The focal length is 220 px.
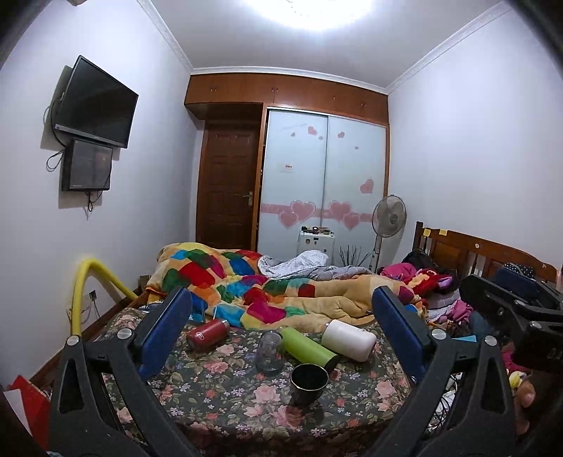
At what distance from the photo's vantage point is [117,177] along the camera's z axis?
124.6 cm

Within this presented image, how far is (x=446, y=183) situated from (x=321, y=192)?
1382mm

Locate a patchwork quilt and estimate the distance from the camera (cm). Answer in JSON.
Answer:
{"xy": [225, 281], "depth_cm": 107.5}

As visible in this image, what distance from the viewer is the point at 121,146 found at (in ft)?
3.748

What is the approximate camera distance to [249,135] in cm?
287.9

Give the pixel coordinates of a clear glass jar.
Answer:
(269, 352)

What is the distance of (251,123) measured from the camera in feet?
9.374

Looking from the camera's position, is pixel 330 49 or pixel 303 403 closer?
pixel 303 403

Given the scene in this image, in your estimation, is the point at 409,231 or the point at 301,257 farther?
the point at 409,231

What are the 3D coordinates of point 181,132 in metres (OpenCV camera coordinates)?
(-1.254, -1.174, 2.292)

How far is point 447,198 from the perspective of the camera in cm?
133.0

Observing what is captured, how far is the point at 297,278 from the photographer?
111.2cm

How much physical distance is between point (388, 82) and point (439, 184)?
1543mm

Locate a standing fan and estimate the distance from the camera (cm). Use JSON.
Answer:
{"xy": [389, 213], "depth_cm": 190.6}

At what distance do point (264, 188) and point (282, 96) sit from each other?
1.133m

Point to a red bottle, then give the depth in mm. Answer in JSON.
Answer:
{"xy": [208, 334], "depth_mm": 481}

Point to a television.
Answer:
(95, 102)

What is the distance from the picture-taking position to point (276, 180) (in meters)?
2.383

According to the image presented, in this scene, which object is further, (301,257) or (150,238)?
(150,238)

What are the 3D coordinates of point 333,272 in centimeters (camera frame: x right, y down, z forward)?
(26.6, 24.1, 108.9)

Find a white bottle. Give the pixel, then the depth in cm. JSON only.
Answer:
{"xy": [348, 340], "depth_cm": 46.4}

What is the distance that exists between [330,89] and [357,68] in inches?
17.82

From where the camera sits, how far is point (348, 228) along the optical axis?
8.035 ft
